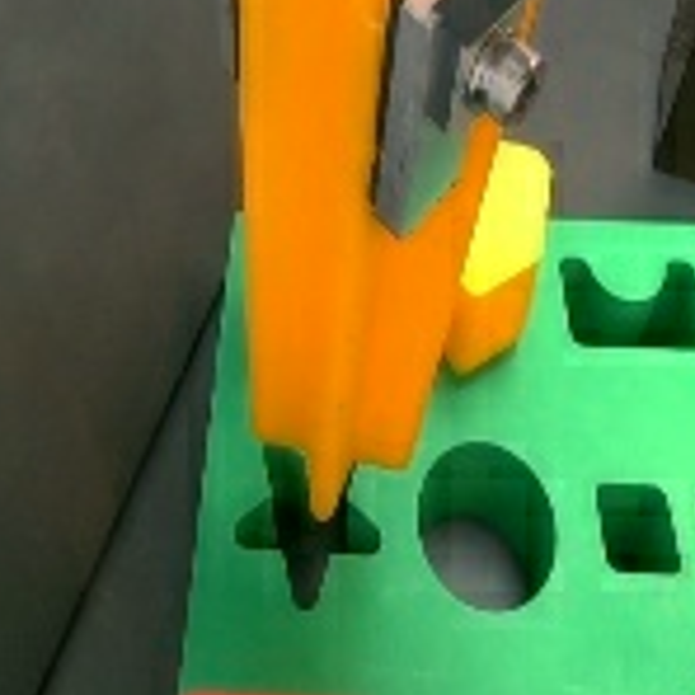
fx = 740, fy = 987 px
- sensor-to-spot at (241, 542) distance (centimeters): 29
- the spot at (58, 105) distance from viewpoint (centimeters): 33
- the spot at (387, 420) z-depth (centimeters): 20
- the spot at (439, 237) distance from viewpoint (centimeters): 16
